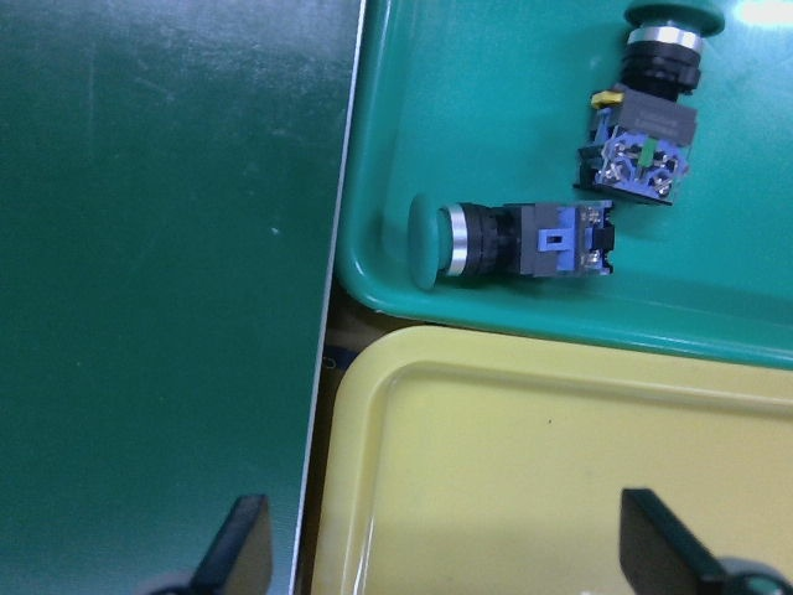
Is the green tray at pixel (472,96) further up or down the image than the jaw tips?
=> up
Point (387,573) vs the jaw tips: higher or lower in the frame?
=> lower
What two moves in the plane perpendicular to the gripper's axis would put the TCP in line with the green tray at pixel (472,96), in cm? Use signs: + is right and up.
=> 1.9, 13.4
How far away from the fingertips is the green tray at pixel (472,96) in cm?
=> 17.0
